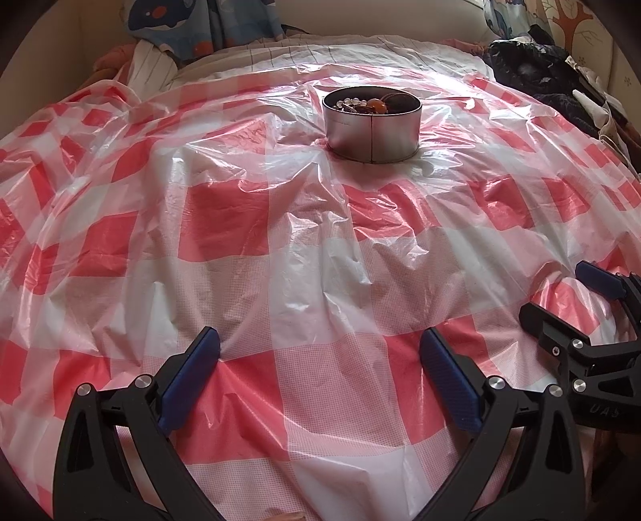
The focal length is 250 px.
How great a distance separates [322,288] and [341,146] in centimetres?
15.3

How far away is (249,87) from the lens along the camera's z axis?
1.117 ft

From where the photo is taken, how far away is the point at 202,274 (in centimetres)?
12.0

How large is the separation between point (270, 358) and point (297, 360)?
0.038 ft

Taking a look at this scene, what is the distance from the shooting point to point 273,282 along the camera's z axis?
11.9 centimetres

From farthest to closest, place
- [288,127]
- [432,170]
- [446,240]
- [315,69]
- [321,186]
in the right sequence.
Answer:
[315,69] > [288,127] > [432,170] > [321,186] > [446,240]

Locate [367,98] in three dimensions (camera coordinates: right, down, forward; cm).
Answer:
(5.5, -18.3, 23.2)

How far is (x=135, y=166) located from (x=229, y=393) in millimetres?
218

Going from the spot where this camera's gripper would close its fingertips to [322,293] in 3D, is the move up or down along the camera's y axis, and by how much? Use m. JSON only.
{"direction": "up", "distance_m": 0.020}

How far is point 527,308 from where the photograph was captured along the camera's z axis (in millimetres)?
102

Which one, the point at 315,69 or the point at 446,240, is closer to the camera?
the point at 446,240

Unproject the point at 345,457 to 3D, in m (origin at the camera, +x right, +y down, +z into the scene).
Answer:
(0.010, 0.075, 0.072)

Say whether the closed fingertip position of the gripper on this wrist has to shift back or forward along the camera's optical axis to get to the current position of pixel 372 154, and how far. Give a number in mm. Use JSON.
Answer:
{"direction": "forward", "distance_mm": 73}

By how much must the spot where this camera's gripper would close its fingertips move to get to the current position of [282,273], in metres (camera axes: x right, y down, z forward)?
(-0.018, -0.028, -0.008)

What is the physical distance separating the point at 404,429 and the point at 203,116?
0.333 m

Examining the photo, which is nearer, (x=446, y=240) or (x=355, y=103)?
(x=446, y=240)

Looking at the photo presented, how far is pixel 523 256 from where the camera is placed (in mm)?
130

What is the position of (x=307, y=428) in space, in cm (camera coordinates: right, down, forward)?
(-0.4, 6.6, 8.2)

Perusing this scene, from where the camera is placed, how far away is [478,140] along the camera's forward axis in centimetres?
20.9

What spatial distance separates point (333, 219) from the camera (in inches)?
5.66

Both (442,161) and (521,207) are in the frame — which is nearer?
(521,207)

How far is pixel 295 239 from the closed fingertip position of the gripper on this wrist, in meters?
0.049

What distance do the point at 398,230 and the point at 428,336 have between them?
0.068m

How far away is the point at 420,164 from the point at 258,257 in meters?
0.166

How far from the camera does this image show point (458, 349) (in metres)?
0.101

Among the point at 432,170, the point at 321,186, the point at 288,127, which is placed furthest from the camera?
the point at 288,127

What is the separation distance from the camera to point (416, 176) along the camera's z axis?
0.186 metres
